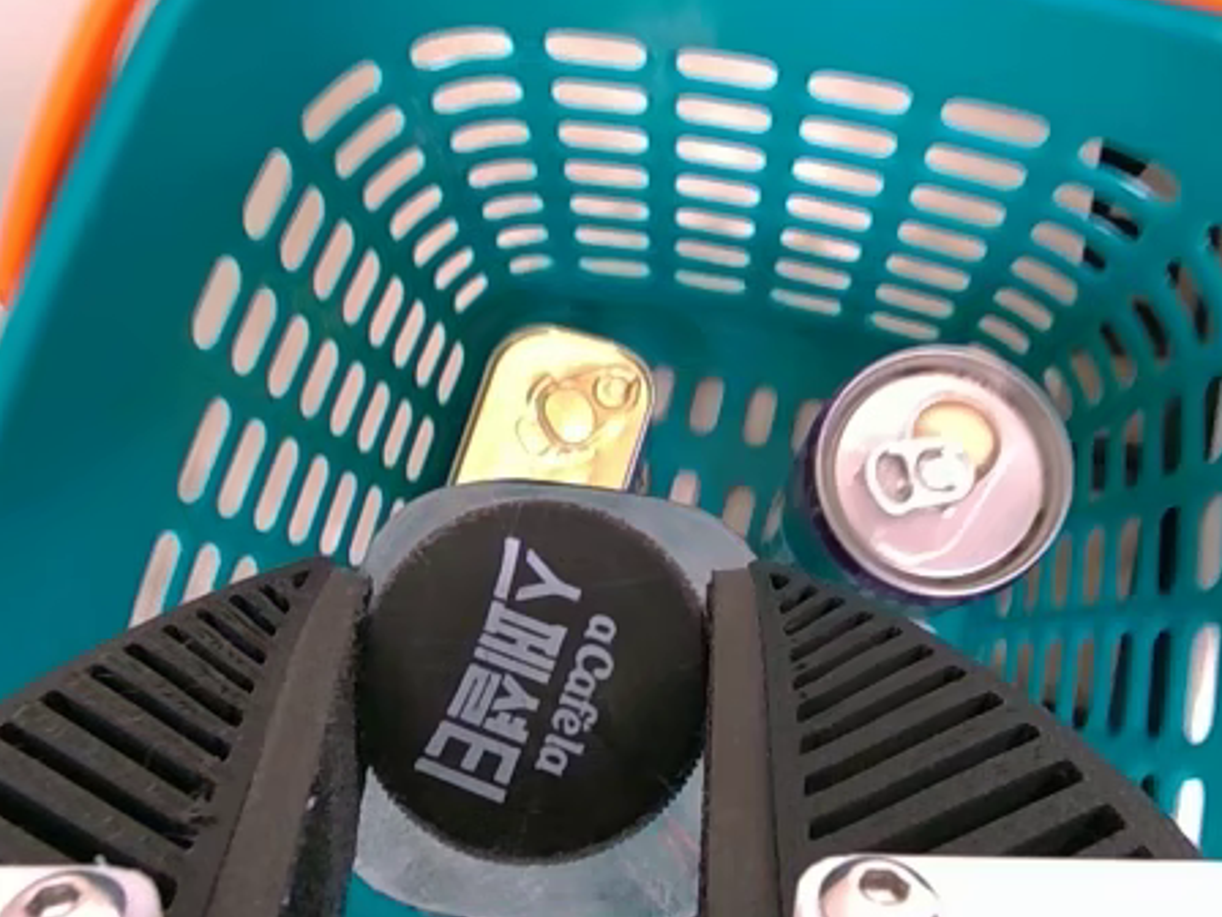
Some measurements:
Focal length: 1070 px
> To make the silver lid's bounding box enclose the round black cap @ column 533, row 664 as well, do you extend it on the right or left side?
Left
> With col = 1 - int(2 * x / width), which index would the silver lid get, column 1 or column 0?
Column 0
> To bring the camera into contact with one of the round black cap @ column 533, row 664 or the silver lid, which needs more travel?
The silver lid
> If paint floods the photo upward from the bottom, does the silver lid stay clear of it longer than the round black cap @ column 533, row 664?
Yes
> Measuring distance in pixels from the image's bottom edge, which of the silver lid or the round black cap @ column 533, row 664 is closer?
The round black cap
